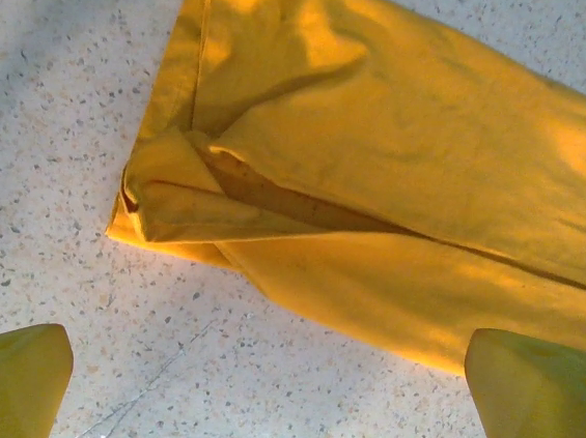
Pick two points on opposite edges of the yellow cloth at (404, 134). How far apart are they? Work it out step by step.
True span ~ 20.2 cm
Opposite edges: (326, 324), (448, 28)
Span in pixels = sqrt((448 - 326)**2 + (324 - 28)**2) = 320 px
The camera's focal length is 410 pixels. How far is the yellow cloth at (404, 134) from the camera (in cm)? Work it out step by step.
Depth = focal length * true span / span in pixels = 410 * 20.2 / 320 = 25.9 cm
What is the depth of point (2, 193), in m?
0.194
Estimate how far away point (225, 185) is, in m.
0.215
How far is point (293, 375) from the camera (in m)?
0.227
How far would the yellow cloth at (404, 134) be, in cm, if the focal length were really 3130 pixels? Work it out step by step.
Depth = focal length * true span / span in pixels = 3130 * 20.2 / 320 = 197.6 cm
